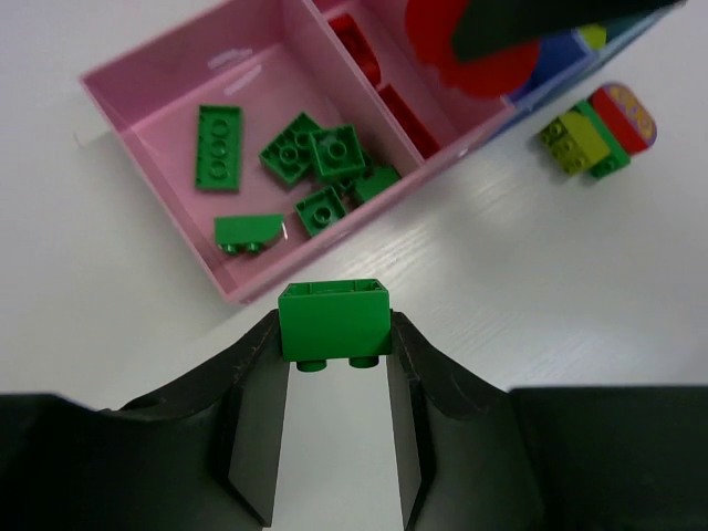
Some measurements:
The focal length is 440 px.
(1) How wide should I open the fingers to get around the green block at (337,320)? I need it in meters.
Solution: 0.03 meters
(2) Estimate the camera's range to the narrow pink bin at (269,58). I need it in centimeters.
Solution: Somewhere near 34 centimeters.
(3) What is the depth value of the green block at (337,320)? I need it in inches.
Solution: Its depth is about 5 inches.
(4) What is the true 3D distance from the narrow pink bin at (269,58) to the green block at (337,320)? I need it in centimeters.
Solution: Best guess: 29 centimeters.
